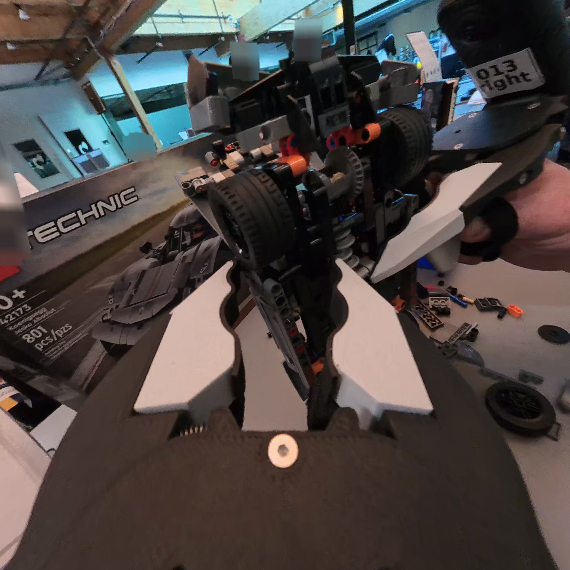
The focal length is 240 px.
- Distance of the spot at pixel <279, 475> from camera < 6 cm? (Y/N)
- Y
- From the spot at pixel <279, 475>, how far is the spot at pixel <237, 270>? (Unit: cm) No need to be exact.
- 9 cm
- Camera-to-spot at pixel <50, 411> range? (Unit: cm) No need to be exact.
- 40 cm
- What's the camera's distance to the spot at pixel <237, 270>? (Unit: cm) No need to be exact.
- 13 cm
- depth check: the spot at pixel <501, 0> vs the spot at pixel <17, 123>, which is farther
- the spot at pixel <17, 123>
